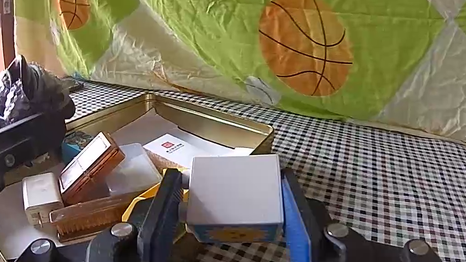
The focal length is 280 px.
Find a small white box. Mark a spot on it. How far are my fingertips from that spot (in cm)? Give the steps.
Where the fingertips would meet: at (229, 180), depth ≈ 12.9 cm
Small white box: at (235, 193), depth ≈ 10.6 cm
Forward = object depth − fingertip depth = 10.6 − 12.9 = -2.3 cm
Right of the fingertips ≈ 0.2 cm
Down from the fingertips ≈ -0.1 cm
Straight-line distance = √(forward² + right² + down²) = √((-2.3)² + 0.2² + (-0.1)²) = 2.3 cm
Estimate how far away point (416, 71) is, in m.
0.371
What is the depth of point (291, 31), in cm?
41.8
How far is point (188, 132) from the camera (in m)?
0.386
